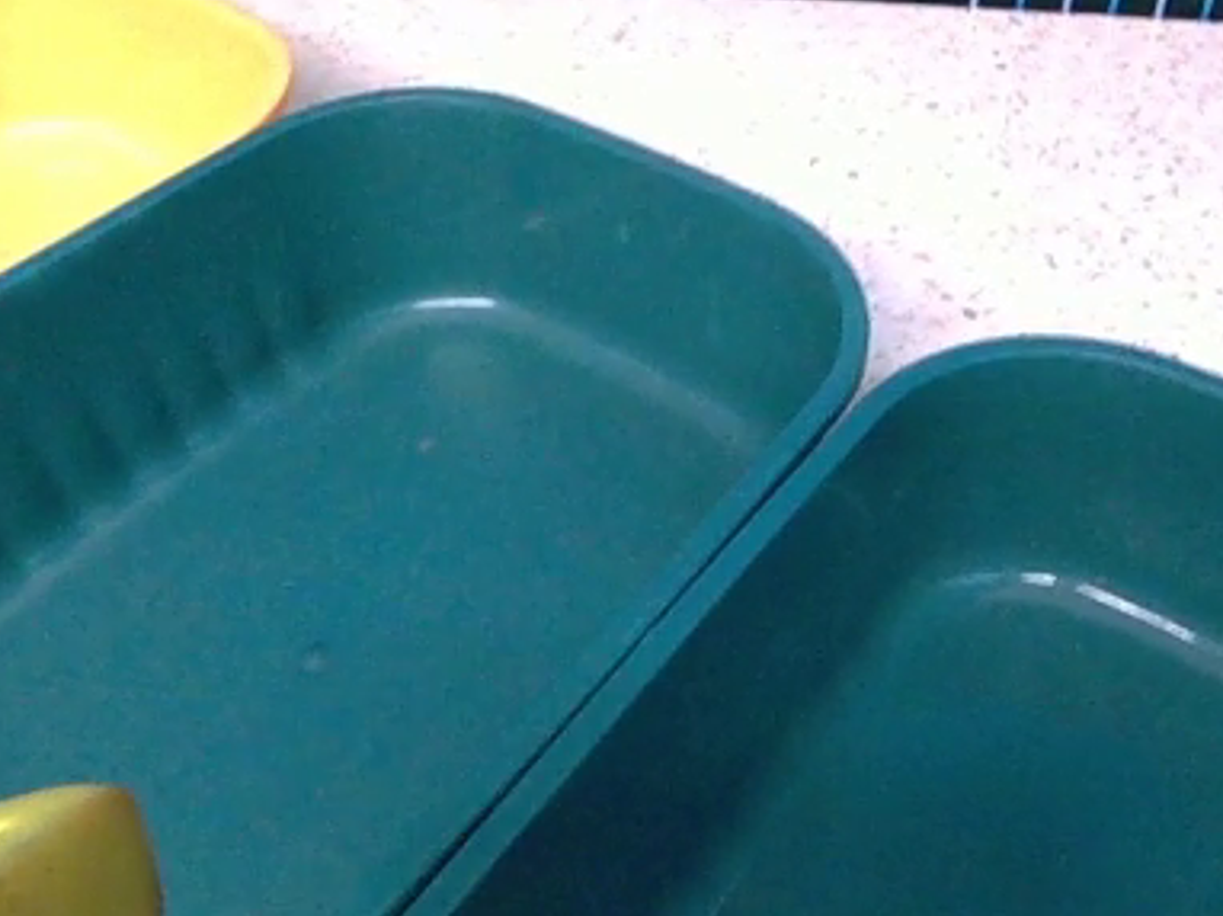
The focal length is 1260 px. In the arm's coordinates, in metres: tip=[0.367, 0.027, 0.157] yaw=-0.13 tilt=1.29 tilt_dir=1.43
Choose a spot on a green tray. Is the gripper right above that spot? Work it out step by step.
Green tray: pixel (1138, 789)
Going straight down, the gripper lands: below the image
Gap right in the image ≈ 0.080 m
Gap up in the image ≈ 0.086 m
Image right, in the arm's axes = (cos(yaw), sin(yaw)) = (cos(-0.13), sin(-0.13)) = (0.992, -0.130)
Image up, in the arm's axes = (-sin(yaw), cos(yaw)) = (0.130, 0.992)
Move = gap right × image right + gap up × image up = 0.080 × (0.992, -0.130) + 0.086 × (0.130, 0.992) = (0.091, 0.075) m
Goal = tip + move = (0.367, 0.027) + (0.091, 0.075) = (0.458, 0.102) m
Length of the move = √(0.091² + 0.075²) = 0.118 m
Lined up (within 0.02 m)? 0.118 ≥ 0.02, so no
